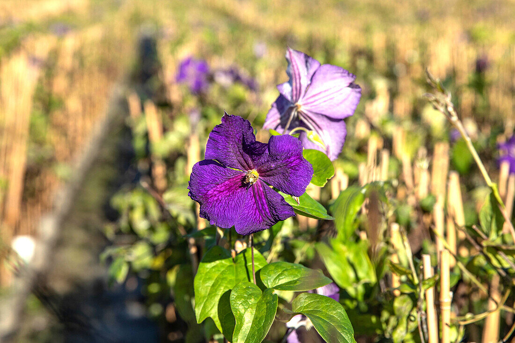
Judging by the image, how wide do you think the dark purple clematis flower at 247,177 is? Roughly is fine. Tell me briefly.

To fit around the dark purple clematis flower at 247,177, the fingers should spread 0.10 m.

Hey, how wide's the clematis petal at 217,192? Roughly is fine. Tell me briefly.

To grasp the clematis petal at 217,192, the gripper must open about 0.04 m.

